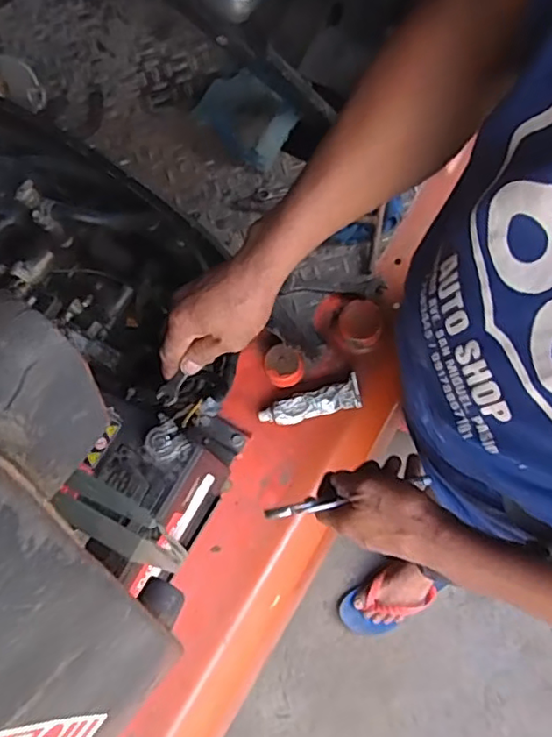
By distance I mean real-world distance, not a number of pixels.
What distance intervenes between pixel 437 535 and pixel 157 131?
700 mm

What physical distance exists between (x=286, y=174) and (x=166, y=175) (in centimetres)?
17.3

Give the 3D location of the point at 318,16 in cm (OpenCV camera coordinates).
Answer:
(5.8, -48.3, 81.5)

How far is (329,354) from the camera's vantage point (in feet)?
2.570

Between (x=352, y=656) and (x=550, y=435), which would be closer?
(x=550, y=435)

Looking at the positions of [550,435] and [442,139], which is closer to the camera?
[550,435]

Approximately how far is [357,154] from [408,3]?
0.499 meters

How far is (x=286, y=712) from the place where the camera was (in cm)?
118.6

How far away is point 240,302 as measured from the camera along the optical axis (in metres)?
0.498

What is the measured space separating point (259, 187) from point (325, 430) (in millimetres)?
353

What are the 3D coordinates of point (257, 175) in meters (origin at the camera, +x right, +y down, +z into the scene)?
(-0.027, -0.272, 0.840)

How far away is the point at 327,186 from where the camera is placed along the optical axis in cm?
44.8

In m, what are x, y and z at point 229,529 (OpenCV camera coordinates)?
(-0.058, 0.199, 0.740)

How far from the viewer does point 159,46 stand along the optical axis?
0.886 metres

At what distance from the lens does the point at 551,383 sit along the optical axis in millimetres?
293

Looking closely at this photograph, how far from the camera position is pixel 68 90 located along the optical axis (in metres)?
0.897

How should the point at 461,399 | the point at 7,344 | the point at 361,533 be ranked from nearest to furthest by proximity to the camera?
the point at 7,344, the point at 461,399, the point at 361,533

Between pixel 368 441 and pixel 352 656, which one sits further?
pixel 352 656

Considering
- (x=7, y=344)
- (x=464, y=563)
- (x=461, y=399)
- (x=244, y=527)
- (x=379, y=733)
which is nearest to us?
(x=7, y=344)

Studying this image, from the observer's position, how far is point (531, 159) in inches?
10.56

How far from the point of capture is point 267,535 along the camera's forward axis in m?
0.741

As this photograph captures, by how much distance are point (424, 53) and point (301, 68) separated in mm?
511

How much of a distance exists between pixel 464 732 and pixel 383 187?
1.127 m
